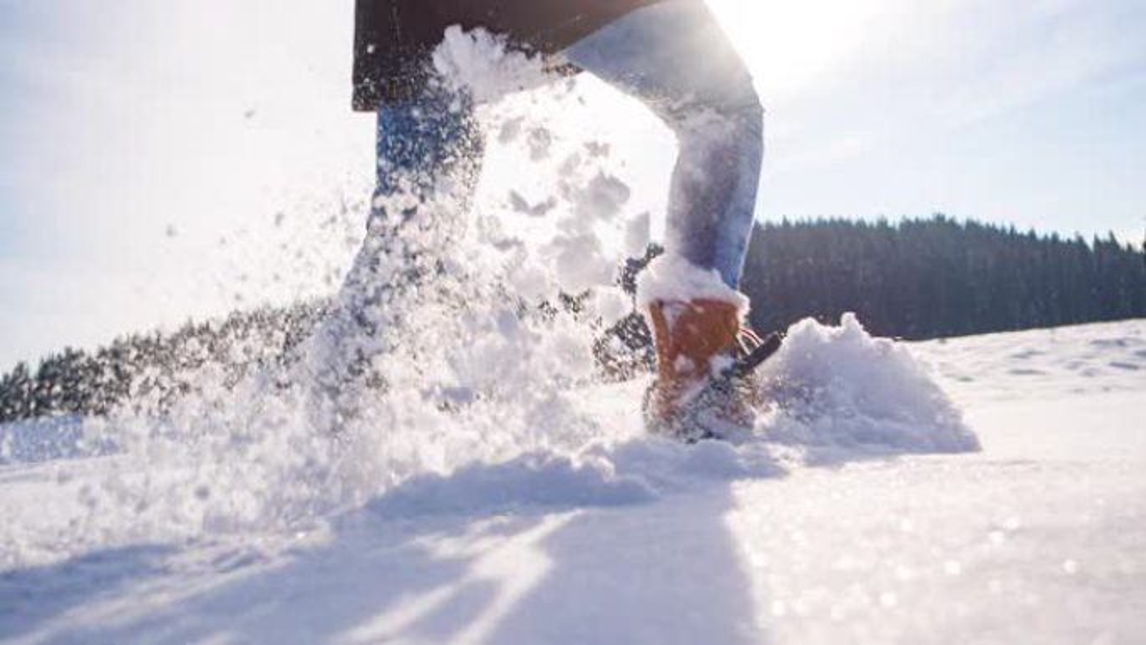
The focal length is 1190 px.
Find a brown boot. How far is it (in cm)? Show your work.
Location: (687, 350)
Edges: (654, 423), (711, 300)
Apparent size = √((711 - 654)² + (423 - 300)²) = 136 px
Actual size ≈ 21.0 cm
Depth = focal length × actual size / apparent size = 1190 × 21.0 / 136 = 183.8 cm
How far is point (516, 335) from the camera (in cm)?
201.1
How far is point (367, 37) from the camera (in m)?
2.07
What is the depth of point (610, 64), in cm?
191.5
